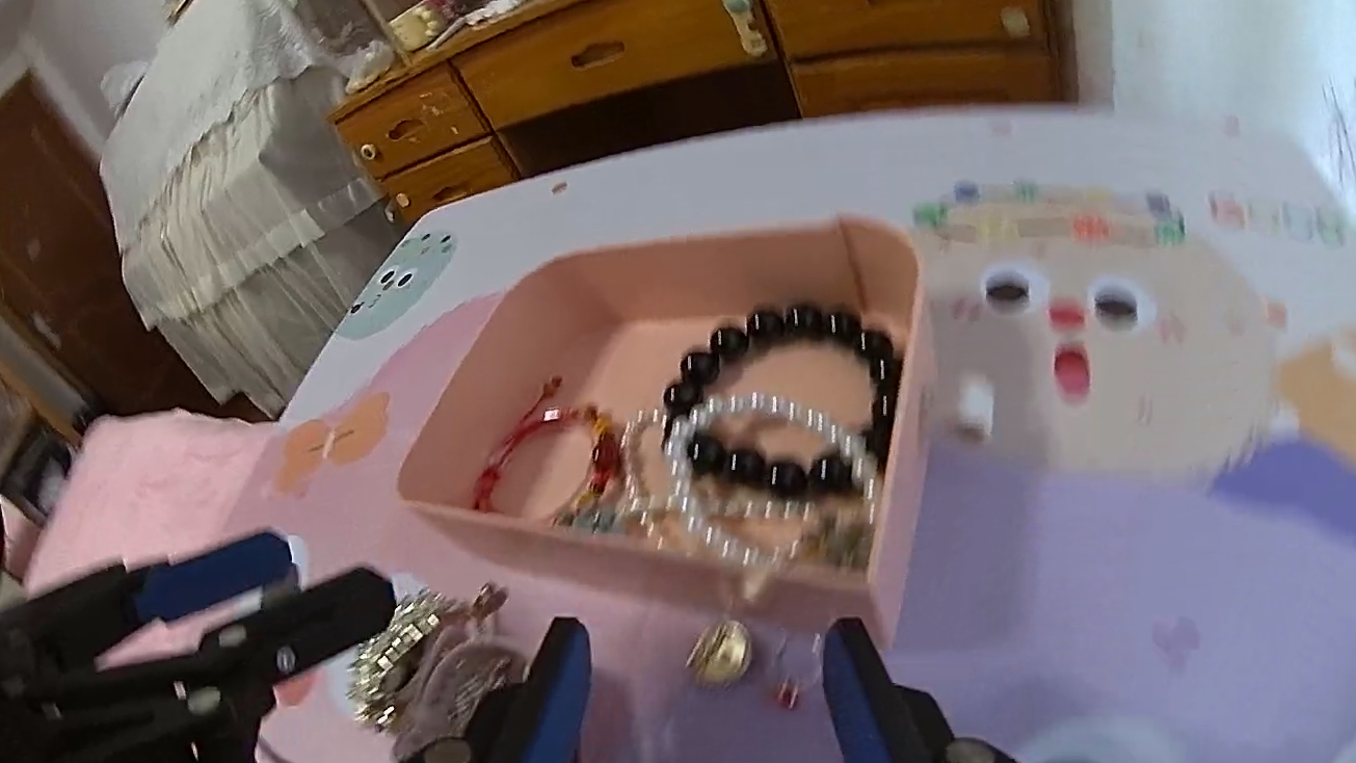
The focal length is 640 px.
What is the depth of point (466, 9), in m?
1.042
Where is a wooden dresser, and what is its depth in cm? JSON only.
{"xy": [809, 7], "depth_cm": 61.1}
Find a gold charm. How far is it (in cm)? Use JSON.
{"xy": [717, 659], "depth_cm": 18.6}
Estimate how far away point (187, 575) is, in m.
0.150
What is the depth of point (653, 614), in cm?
20.5
